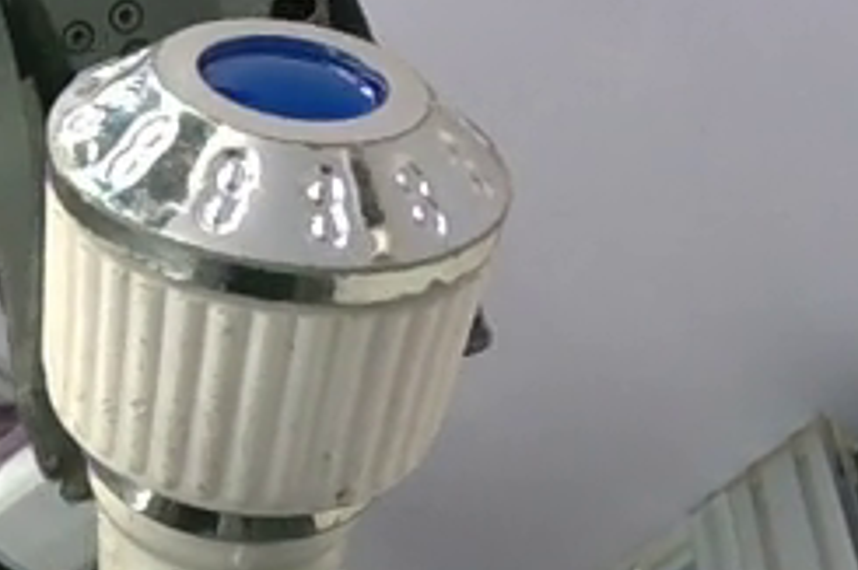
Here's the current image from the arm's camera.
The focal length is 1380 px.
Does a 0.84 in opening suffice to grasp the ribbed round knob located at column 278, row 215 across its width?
Nope
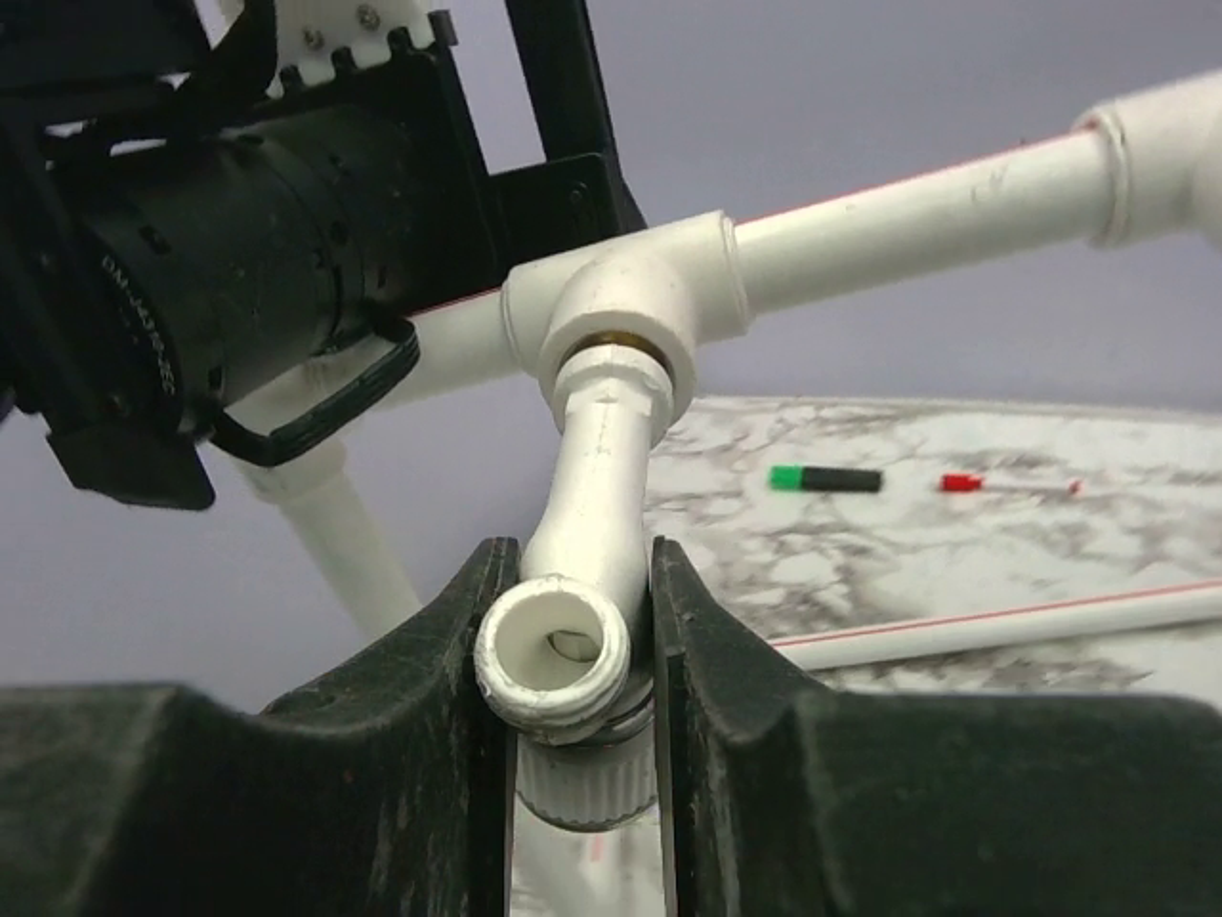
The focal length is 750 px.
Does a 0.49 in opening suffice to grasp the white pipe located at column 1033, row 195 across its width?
Nope
